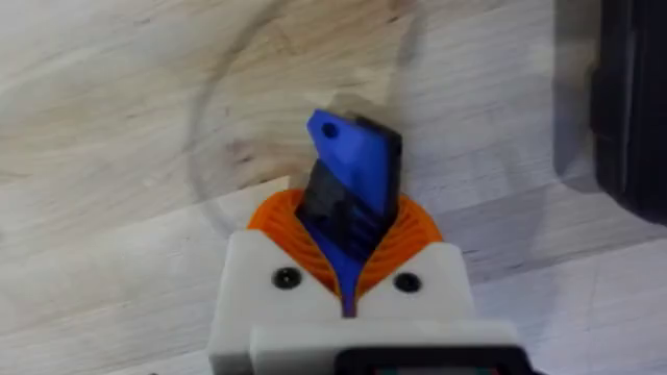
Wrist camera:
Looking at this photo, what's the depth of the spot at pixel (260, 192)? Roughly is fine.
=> It's about 21 cm away.
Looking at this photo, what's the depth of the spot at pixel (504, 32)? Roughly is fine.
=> It's about 18 cm away.
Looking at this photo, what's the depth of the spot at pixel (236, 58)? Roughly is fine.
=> It's about 20 cm away.
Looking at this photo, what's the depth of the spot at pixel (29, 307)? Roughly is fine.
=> It's about 25 cm away.
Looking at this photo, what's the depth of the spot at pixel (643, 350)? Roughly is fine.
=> It's about 22 cm away.
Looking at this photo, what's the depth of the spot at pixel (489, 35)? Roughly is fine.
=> It's about 18 cm away.
